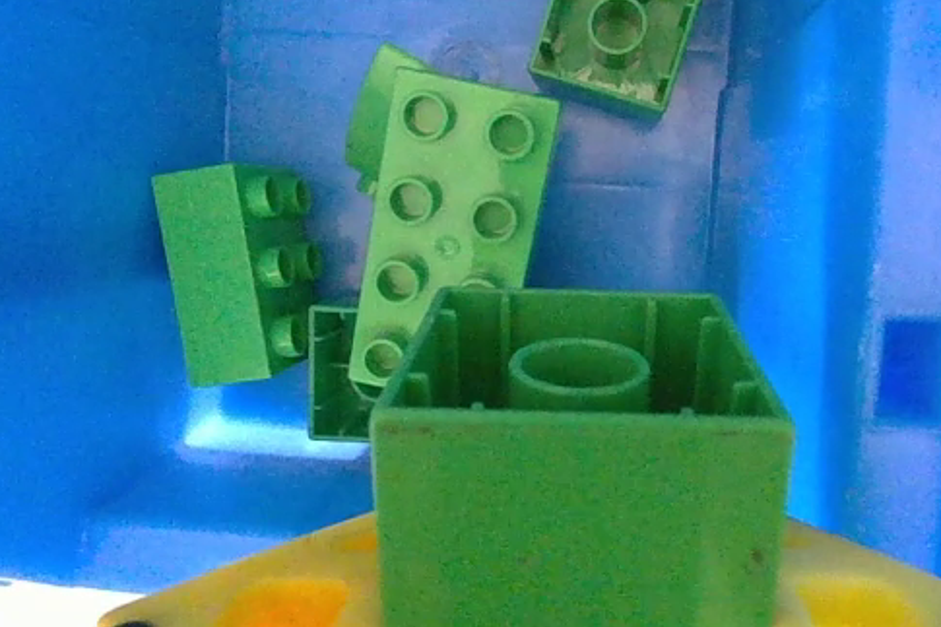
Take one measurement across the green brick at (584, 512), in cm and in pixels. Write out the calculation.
True span ≈ 3.2 cm
Edges: (377, 512), (782, 512)
Span in pixels = 782 − 377 = 405 px
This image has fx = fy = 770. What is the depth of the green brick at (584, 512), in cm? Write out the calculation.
Depth = focal length × true span / span in pixels = 770 × 3.2 / 405 = 6.1 cm
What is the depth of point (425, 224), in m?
0.147
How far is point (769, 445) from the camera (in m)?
0.060
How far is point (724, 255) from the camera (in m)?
0.178
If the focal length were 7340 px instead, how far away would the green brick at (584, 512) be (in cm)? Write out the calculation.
Depth = focal length × true span / span in pixels = 7340 × 3.2 / 405 = 58.0 cm
